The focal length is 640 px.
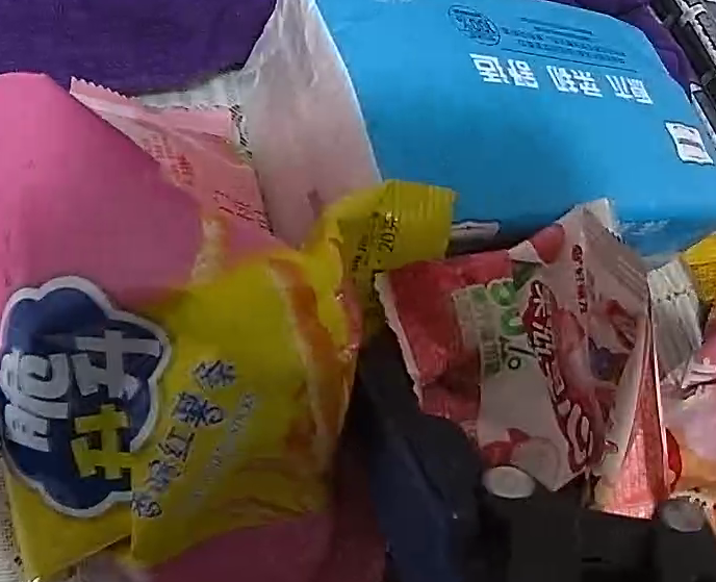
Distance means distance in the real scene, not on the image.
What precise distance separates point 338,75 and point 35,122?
7.4 centimetres

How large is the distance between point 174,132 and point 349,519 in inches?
4.14

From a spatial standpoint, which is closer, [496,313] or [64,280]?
[64,280]

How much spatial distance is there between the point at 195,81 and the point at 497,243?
10.8cm

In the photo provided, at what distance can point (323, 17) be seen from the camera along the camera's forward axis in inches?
5.76

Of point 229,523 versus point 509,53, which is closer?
point 229,523

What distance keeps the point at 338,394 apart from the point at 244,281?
2.5 centimetres

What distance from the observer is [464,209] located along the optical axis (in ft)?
0.45

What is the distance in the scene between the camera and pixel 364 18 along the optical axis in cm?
14.8

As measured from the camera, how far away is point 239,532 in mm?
106

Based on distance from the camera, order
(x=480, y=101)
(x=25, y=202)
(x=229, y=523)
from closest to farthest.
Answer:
1. (x=25, y=202)
2. (x=229, y=523)
3. (x=480, y=101)

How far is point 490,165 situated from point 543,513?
86 mm

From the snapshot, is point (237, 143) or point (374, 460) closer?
point (374, 460)

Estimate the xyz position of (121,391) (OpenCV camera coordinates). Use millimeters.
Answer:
(-34, 16, 89)

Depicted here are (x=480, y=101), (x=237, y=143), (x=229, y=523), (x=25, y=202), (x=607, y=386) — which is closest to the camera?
(x=25, y=202)

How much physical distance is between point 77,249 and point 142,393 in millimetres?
23

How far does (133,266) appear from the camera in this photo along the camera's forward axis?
86 mm

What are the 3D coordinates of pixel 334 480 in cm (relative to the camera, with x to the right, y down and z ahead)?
(-0.3, 3.3, 11.0)

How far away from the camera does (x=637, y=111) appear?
7.22 inches

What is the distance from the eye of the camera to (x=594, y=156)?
0.16 m

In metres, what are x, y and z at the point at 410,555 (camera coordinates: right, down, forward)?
(0.009, 0.038, 0.087)

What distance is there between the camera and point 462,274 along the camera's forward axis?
12.3cm

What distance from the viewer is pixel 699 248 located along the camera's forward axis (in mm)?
266
